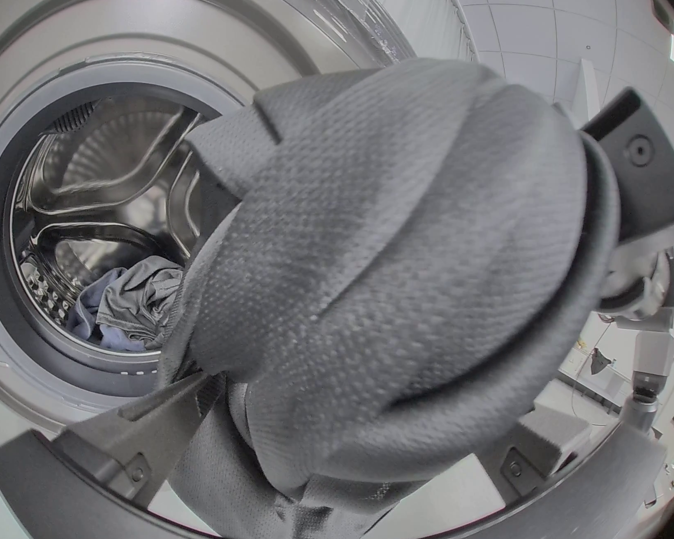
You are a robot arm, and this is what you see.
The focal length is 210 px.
distance from camera to point (127, 234)? Give it in inches. Tell me briefly. Answer: 11 inches or so.
Determine whether point (125, 215) is positioned at a distance of less than 5 inches from the camera. Return a boolean. Answer: False
Which sits further from the lens, point (227, 74) or point (123, 263)? Tell me briefly. Answer: Probably point (123, 263).
Judging from the image, how far is point (163, 148) from point (125, 215)? Give it in inches. Tell me briefly. Answer: approx 6 inches
How far from the camera would you say point (163, 148) is? Give it in inches. Tell me briefly. Answer: It's about 11 inches away.
Which is farther away in this picture, point (309, 67) or point (148, 324)? Tell me briefly. Answer: Point (148, 324) sits farther back.
Estimate the distance that separates point (148, 324) and point (227, 74). Give it in inches. Tell me briefly. Answer: Just about 13 inches.
